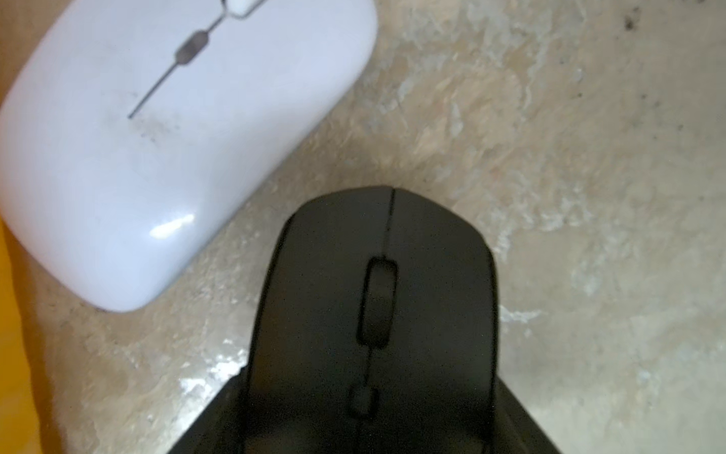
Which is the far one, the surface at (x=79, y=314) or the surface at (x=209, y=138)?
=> The more distant is the surface at (x=79, y=314).
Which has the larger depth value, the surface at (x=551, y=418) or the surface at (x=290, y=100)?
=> The surface at (x=551, y=418) is further.
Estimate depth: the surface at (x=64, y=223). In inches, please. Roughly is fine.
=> Roughly 3 inches from the viewpoint.
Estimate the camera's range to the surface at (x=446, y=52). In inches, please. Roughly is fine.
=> Its depth is about 4 inches.
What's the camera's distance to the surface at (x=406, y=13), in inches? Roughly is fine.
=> I'd estimate 4 inches.
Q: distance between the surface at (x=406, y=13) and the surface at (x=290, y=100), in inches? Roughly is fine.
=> Estimated: 2 inches.
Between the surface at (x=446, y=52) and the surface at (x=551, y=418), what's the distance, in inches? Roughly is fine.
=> It's about 4 inches.
